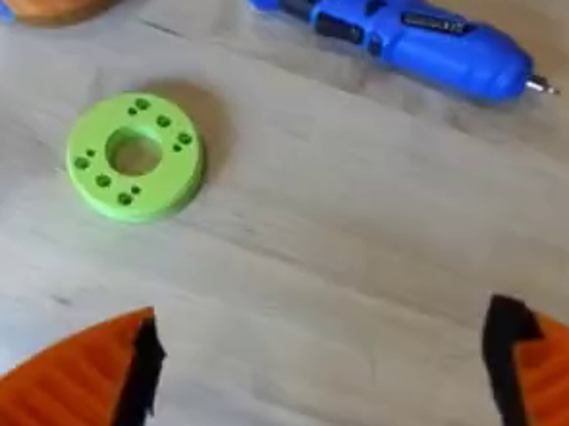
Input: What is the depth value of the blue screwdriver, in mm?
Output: 471 millimeters
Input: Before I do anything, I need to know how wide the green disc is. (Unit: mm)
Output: 89 millimeters
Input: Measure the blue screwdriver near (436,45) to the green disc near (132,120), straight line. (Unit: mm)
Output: 210 millimeters
